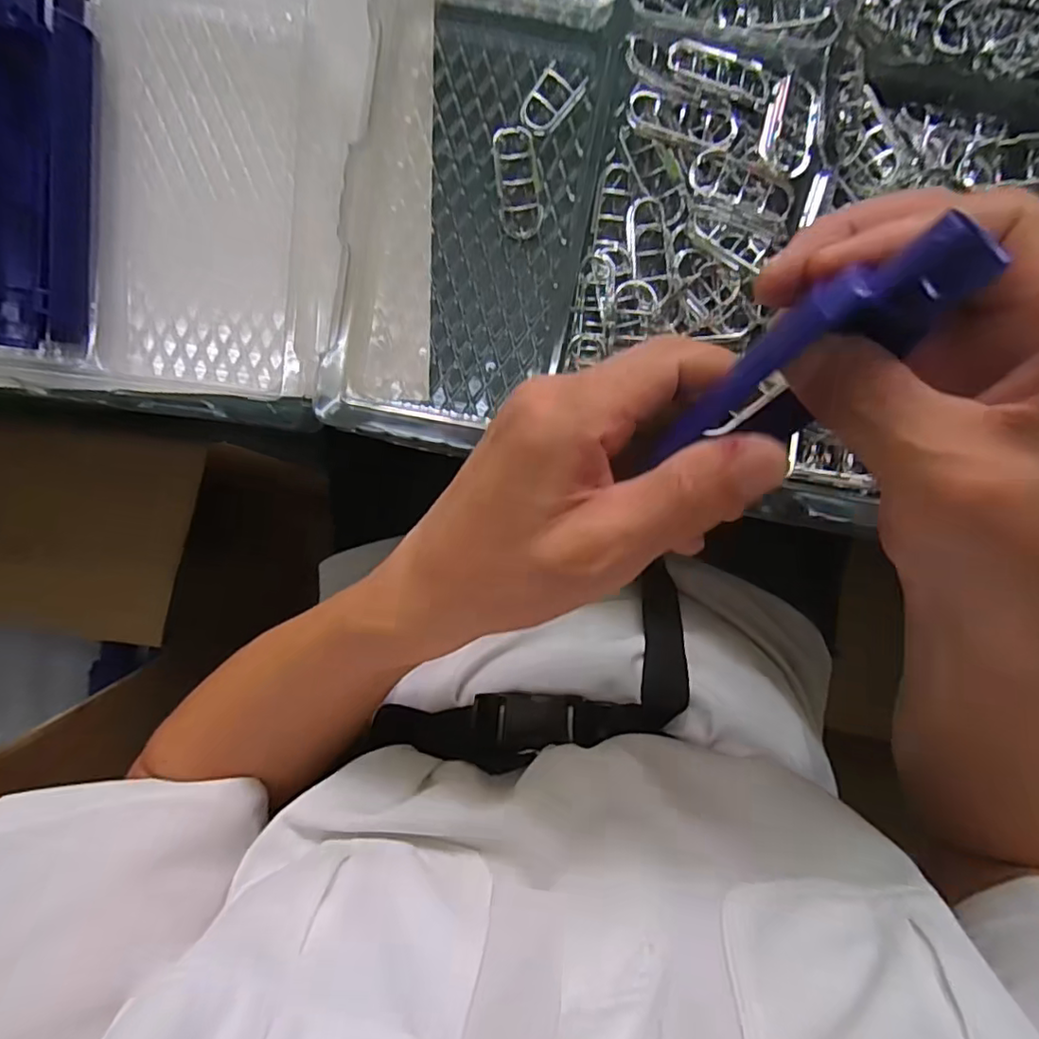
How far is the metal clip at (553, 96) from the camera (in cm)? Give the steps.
Edges: (582, 79), (542, 137)
Actual size ≈ 3.6 cm
Apparent size = √((582 - 542)² + (137 - 79)²) = 70 px
Focal length ≈ 590 px
Depth = focal length × actual size / apparent size = 590 × 3.6 / 70 = 30.3 cm
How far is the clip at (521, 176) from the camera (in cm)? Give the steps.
Edges: (512, 126), (526, 240)
Actual size ≈ 6.0 cm
Apparent size = √((526 - 512)² + (240 - 126)²) = 115 px
Depth = focal length × actual size / apparent size = 590 × 6.0 / 115 = 30.8 cm
